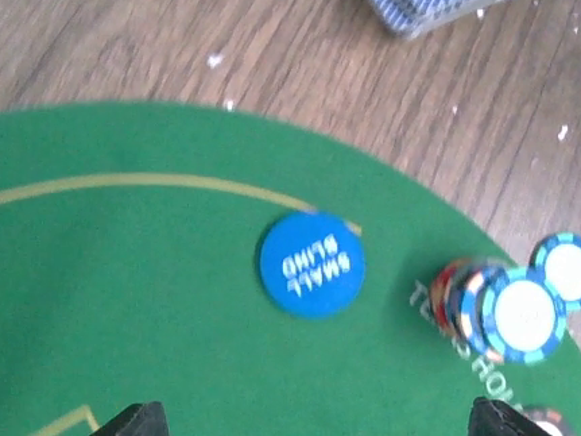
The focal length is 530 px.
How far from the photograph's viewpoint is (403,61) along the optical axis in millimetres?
271

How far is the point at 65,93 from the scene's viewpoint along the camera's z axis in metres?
0.242

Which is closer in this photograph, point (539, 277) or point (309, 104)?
point (539, 277)

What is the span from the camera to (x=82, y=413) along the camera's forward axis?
8.65 inches

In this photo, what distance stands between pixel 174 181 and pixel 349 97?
9.5cm

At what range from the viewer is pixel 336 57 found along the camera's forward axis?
26.6cm

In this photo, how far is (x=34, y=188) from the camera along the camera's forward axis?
0.232 m

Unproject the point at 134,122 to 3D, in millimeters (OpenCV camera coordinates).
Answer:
(-70, -43, 243)

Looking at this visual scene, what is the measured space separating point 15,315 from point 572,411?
10.39 inches

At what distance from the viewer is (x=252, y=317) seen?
0.237 metres

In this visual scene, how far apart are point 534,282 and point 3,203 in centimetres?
22.9

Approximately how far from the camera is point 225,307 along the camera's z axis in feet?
0.774

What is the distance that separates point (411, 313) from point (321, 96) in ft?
0.374

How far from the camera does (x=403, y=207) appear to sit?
0.256 meters

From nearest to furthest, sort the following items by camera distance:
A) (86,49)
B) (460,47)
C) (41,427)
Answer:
1. (41,427)
2. (86,49)
3. (460,47)

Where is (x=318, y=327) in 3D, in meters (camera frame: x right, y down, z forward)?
(0.013, 0.050, 0.240)

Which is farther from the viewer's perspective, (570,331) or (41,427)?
(570,331)

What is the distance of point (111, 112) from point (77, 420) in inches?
5.25

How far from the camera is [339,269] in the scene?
9.53 inches

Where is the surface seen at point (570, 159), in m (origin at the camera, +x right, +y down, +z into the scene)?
(0.151, -0.031, 0.278)

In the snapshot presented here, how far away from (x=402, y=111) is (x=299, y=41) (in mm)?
62

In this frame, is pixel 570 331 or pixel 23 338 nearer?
pixel 23 338

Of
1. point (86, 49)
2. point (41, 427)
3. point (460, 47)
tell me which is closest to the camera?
point (41, 427)
